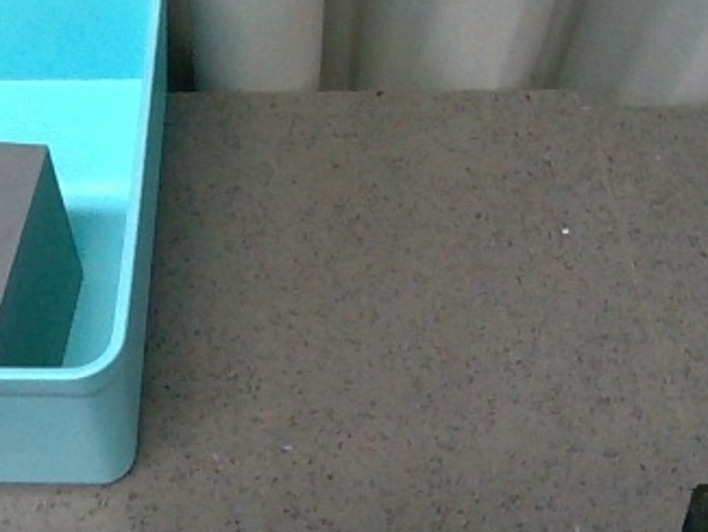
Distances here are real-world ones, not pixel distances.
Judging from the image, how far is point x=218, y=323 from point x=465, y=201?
5.2 in
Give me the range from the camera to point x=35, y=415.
9.8 in
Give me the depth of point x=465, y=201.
16.4 in
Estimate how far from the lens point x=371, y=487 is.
12.8 in
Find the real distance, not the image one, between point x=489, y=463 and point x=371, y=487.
1.8 in
